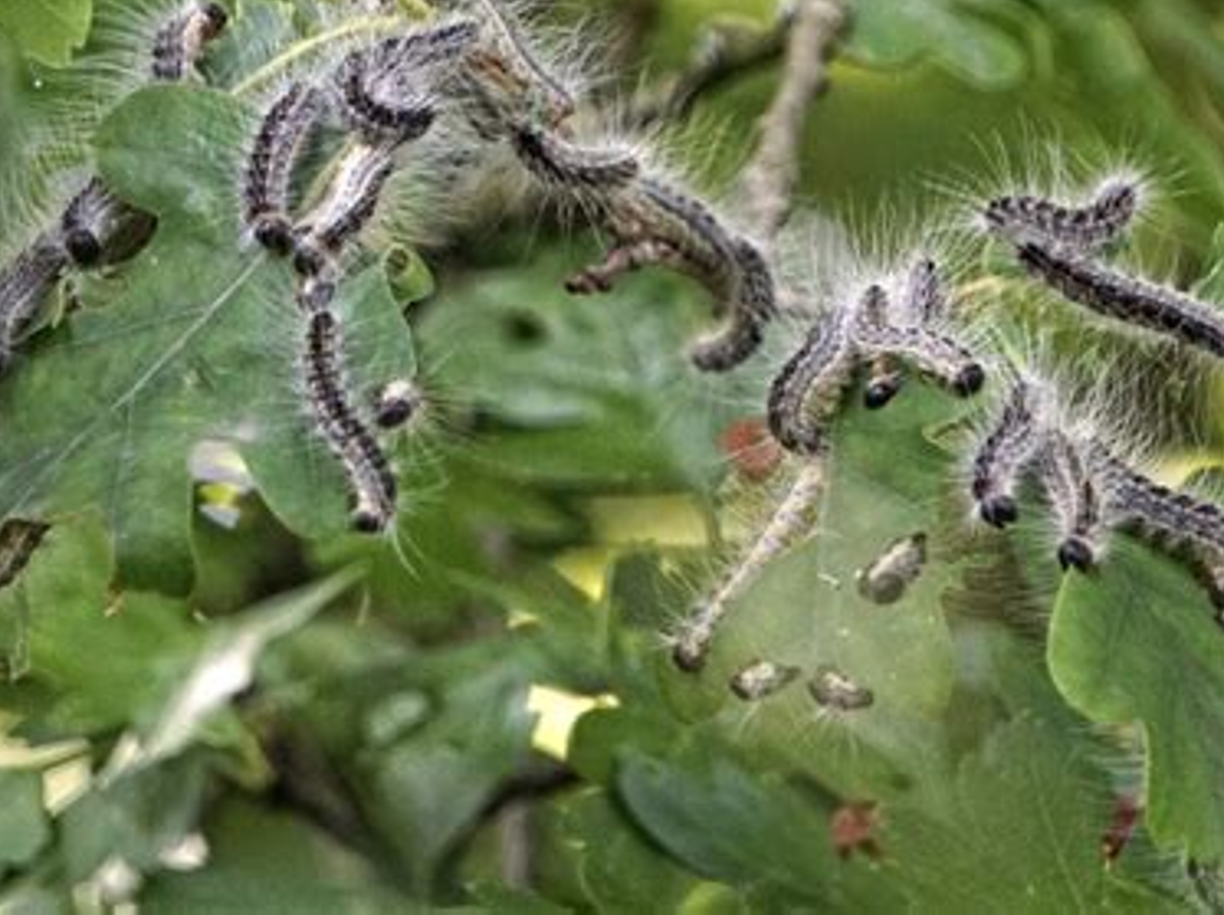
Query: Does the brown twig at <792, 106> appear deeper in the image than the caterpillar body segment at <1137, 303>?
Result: yes
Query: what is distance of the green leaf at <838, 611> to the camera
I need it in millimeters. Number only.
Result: 494
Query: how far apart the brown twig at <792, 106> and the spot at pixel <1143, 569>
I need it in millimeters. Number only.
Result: 157
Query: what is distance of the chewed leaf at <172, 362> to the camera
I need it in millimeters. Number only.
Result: 469
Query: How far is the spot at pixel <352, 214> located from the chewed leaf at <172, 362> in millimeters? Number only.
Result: 23
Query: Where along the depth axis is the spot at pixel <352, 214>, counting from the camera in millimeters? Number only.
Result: 462
